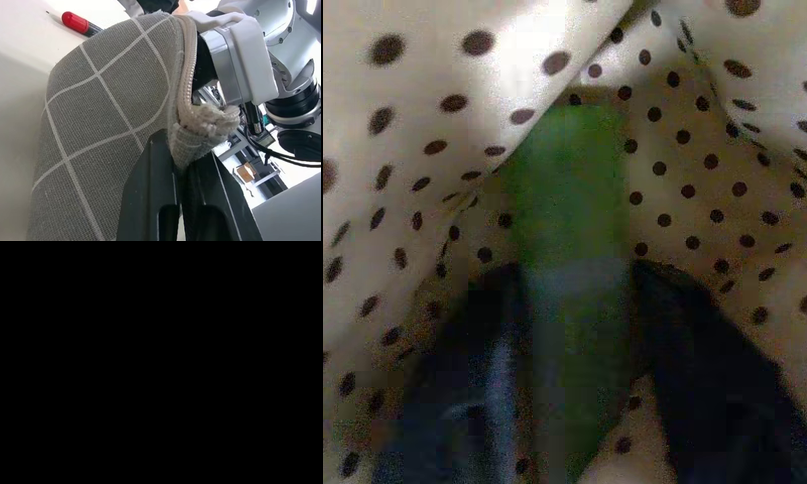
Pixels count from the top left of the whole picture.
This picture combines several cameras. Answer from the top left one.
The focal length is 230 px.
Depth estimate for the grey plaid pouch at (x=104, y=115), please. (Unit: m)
Close to 0.117 m.
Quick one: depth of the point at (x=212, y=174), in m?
Its depth is about 0.064 m.
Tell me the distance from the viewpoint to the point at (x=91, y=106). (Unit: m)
About 0.122 m.
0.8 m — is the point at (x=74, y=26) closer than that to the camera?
Yes.
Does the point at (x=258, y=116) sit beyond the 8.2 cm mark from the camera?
Yes.
